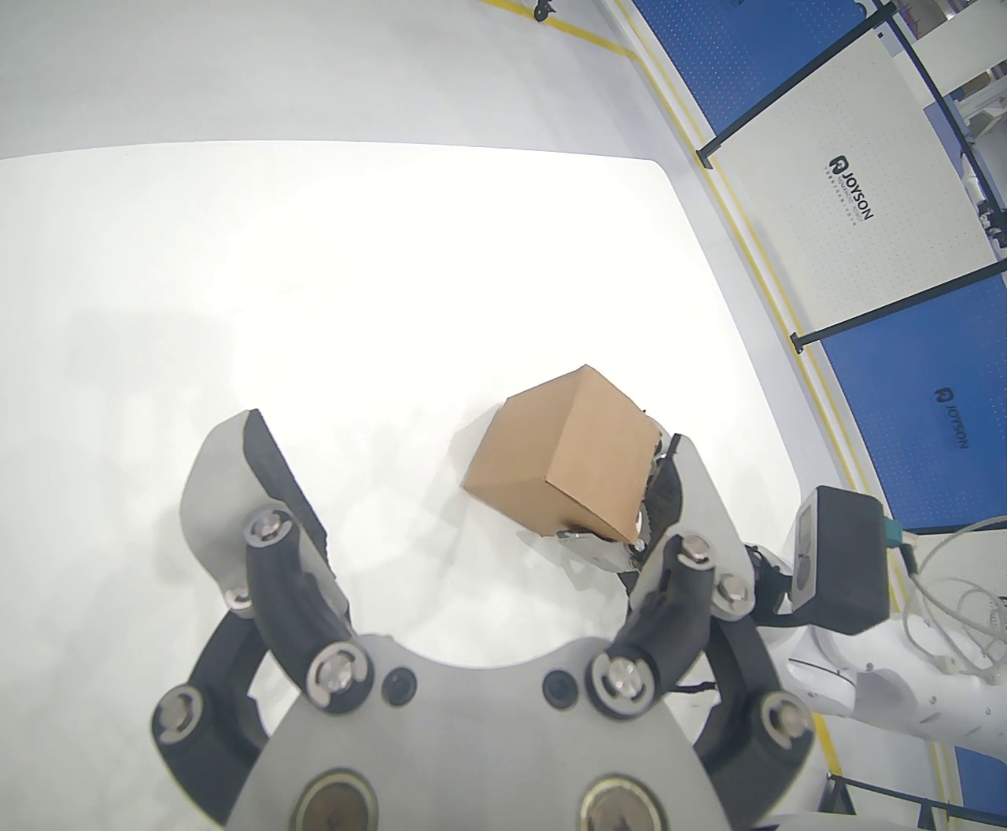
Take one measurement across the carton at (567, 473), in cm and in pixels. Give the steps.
Physical span ≈ 11.4 cm
Opposite edges: (536, 533), (614, 384)
Apparent span = √((614 - 536)² + (533 - 384)²) = 168 px
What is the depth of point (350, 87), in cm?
107.3
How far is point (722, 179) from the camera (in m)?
2.428
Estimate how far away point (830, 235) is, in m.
2.104
